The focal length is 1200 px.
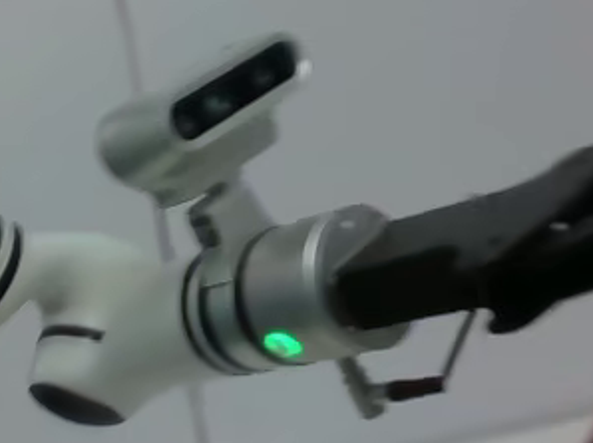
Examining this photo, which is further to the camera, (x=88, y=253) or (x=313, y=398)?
(x=313, y=398)

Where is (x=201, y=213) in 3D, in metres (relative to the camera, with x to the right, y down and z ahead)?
(-0.046, -0.004, 0.580)

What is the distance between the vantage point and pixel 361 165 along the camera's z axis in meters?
0.91

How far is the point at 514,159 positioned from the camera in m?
0.94

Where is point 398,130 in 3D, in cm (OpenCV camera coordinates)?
(7.7, -6.9, 91.8)

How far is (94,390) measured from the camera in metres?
0.58

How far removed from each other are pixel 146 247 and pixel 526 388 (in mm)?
321

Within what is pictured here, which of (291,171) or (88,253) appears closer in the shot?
(88,253)

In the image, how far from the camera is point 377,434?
94.2 cm

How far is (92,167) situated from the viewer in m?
0.87

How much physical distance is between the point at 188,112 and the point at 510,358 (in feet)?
1.61

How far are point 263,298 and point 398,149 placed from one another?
1.360ft

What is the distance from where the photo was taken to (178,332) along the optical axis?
55.7 centimetres

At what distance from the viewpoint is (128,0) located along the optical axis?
85.7 centimetres

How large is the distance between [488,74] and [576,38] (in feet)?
0.24

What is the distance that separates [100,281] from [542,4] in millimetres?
487

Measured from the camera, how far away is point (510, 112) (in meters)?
0.94

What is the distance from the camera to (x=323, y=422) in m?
0.93

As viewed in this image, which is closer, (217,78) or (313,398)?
(217,78)

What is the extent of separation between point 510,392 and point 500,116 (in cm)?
21.7

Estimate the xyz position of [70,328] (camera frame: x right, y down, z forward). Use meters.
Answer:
(-0.110, 0.053, 0.582)
